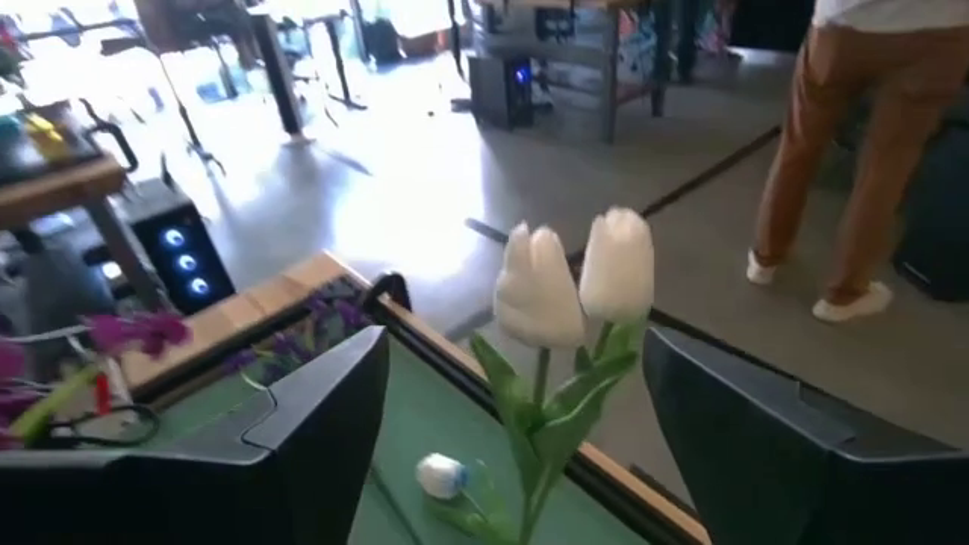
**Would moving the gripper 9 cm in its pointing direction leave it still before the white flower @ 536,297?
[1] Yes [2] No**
2

